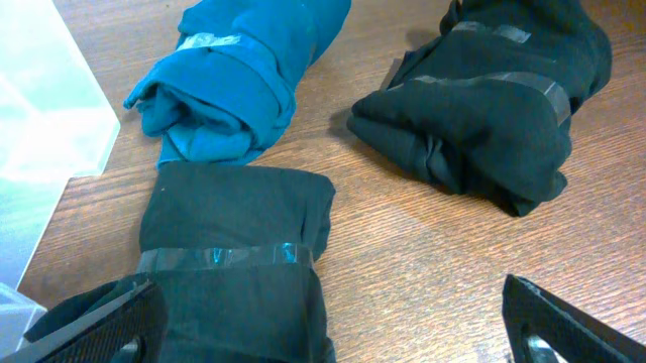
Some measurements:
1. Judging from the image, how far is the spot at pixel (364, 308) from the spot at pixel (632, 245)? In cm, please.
Roughly 18.1 centimetres.
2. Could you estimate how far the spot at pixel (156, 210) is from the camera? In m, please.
Roughly 0.190 metres.
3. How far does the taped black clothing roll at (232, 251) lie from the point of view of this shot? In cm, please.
Roughly 17.6 centimetres.
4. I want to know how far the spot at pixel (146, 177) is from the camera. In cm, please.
Roughly 25.5 centimetres.
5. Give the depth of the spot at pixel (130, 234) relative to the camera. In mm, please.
Roughly 227 millimetres.
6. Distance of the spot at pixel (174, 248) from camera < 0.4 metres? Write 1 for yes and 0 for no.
1
